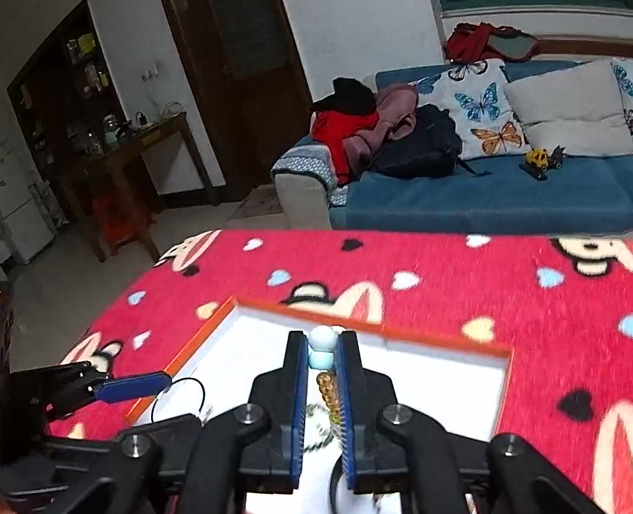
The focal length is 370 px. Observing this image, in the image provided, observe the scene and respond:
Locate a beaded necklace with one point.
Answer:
(325, 339)

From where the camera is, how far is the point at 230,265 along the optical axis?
536 millimetres

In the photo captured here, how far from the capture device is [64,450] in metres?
0.150

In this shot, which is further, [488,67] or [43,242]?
[43,242]

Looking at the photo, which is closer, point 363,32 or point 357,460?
point 357,460

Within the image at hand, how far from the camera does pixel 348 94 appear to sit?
1446 millimetres

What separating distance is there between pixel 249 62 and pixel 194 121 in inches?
23.26

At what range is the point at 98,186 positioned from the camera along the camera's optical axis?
100.77 inches

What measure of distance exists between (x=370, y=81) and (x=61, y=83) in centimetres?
350.3

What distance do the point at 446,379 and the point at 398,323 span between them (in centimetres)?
8.7

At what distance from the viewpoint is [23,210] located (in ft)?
10.565

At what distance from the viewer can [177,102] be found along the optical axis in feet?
7.810

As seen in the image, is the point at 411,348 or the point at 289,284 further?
the point at 289,284

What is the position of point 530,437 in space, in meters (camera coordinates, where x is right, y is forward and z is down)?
(0.159, 0.215, 0.136)

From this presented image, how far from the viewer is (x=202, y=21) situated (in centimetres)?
206.7

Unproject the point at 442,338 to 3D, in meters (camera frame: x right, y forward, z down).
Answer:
(0.103, 0.284, 0.068)

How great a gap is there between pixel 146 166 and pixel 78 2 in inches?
67.20

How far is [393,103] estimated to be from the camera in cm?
145.3
